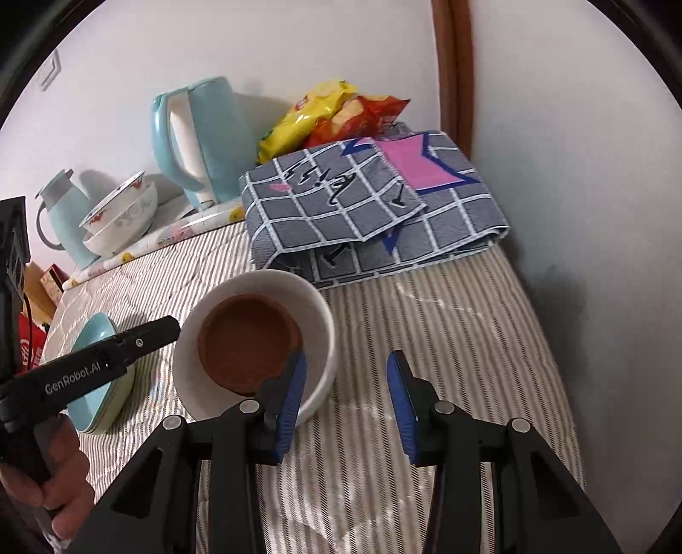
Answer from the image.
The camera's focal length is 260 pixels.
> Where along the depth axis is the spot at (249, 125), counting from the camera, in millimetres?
About 399 millimetres from the camera.
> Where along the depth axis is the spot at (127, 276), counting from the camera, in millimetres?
About 330 millimetres from the camera.
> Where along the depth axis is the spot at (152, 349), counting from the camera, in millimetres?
About 129 millimetres from the camera.
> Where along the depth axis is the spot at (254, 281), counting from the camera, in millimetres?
About 193 millimetres from the camera.
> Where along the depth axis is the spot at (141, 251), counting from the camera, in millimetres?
About 335 millimetres from the camera.
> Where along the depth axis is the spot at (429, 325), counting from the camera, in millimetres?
About 210 millimetres from the camera.
